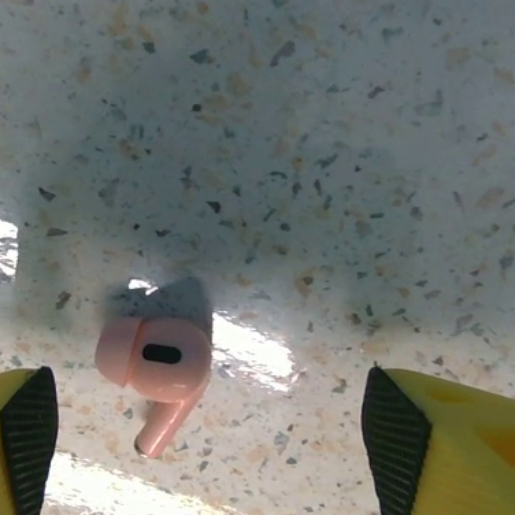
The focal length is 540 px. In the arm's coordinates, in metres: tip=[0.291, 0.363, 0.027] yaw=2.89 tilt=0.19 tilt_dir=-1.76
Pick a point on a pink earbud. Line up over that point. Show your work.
Pink earbud: at (160, 355)
Where the gripper would land: (208, 386)
Gap right in the image ≈ -0.009 m
Gap up in the image ≈ 0.005 m
Image right, in the arm's axes = (cos(yaw), sin(yaw)) = (cos(2.89), sin(2.89)) = (-0.969, 0.249)
Image up, in the arm's axes = (-sin(yaw), cos(yaw)) = (-0.249, -0.969)
Move = gap right · image right + gap up · image up = -0.009 · (-0.969, 0.249) + 0.005 · (-0.249, -0.969) = (0.007, -0.007) m
New position = tip + move = (0.291, 0.363) + (0.007, -0.007) = (0.298, 0.356) m
Distance to move = √(0.007² + (-0.007)²) = 0.010 m
Lined up before the move (within 0.02 m)? 0.010 < 0.02, so yes
